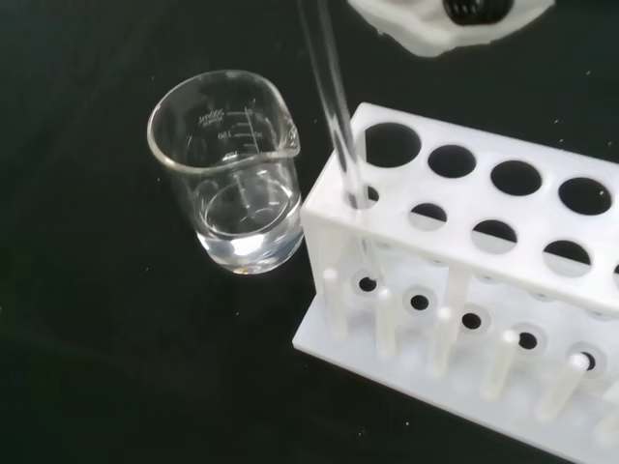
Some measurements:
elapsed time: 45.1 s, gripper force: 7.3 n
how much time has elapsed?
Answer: 45.1 s have elapsed.
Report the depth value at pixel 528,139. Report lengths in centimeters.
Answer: Roughly 38.2 cm.
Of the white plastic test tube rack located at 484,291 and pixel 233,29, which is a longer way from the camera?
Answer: I think pixel 233,29.
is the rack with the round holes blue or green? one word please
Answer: white
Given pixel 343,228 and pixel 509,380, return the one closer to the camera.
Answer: Pixel 343,228 is nearer.
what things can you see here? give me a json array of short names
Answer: ["glass beaker", "test tube rack", "clear glass tube or rod", "dark tabletop", "white and black object at the top edge"]
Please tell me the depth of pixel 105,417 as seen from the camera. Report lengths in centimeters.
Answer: I'd say 31.3 cm.
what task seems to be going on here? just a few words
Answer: putting a glass tube in a rack
